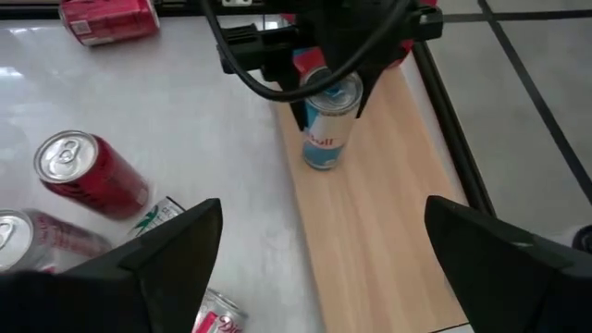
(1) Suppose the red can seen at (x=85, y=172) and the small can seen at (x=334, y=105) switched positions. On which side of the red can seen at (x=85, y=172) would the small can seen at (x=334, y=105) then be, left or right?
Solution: left
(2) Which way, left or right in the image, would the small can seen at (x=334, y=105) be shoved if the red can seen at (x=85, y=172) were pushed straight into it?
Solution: right
